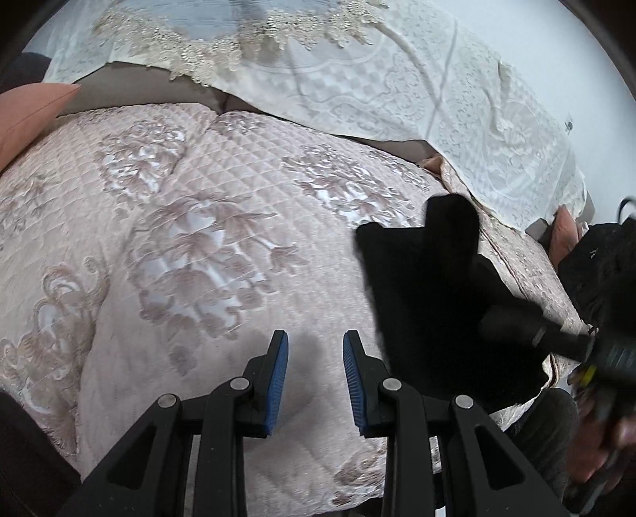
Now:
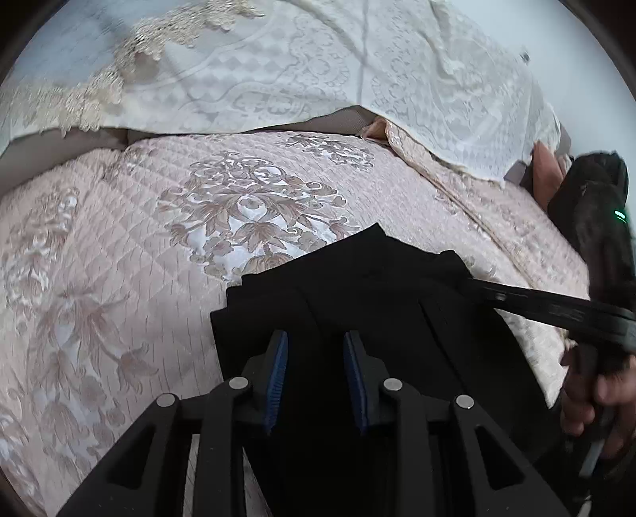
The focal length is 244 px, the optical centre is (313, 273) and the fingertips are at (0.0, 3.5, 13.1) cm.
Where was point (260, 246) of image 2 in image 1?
[367, 215]
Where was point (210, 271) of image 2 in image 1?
[338, 217]
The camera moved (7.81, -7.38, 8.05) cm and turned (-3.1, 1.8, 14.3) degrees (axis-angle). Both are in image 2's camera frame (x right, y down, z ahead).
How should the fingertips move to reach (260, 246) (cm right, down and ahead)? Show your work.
In image 1: (367, 215)
Lens distortion: small
Corrected for the turn = (367, 215) rotated by (3.1, -1.8, -14.3) degrees = (342, 191)
Parallax in x = 342 - 260 = 82 px
Pixels from centre = 342 - 313 = 29 px
Depth = (focal length * move right - pixels from centre * move ahead) / parallax = (244 * 7.81 - 29 * 8.05) / 82 = (1905.64 - 233.45) / 82 = 1672.19 / 82 = 20.4 cm
Right of the camera = (x - centre x) * depth / focal length = (260 - 313) * 20.4 / 244 = -4.4 cm
Down from the camera = (y - centre y) * depth / focal length = (246 - 273) * 20.4 / 244 = -2.3 cm
Offset = (right, down, depth) - fingertips = (-4.4, -2.3, 20.4) - (0.0, 3.5, 13.1) = (-4.4, -5.8, 7.3) cm
Between the fingers? no
